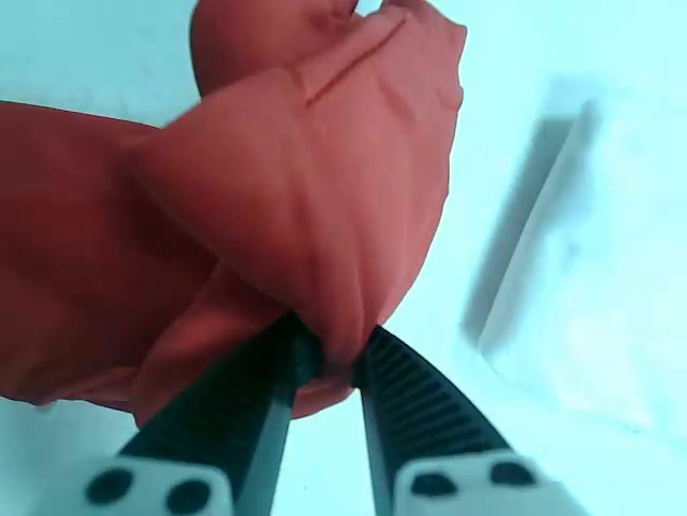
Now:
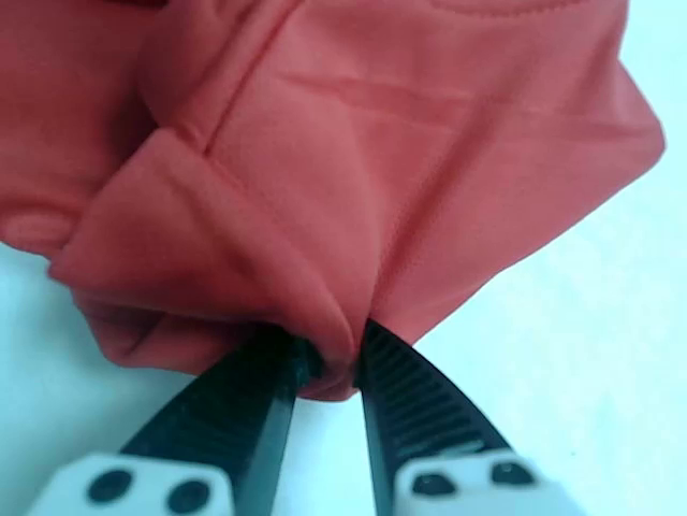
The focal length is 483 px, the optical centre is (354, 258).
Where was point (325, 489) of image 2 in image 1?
out of view
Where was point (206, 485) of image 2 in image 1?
on the gripper
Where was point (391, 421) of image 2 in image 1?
on the gripper
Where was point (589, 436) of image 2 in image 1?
[313, 478]
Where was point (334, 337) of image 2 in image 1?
moved
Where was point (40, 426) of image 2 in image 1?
out of view
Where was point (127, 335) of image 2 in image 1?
hidden
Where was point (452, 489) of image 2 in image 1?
on the gripper
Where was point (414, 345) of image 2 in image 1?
hidden
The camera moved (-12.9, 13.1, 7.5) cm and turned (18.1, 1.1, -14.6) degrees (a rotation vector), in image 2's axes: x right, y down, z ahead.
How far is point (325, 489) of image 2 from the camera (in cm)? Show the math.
In image 1: out of view, so can't triangulate
Depth by eye ≈ 13.1 cm
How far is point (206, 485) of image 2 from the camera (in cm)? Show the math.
In image 1: it moves with the camera, so can't triangulate
Depth by eye ≈ 7.2 cm
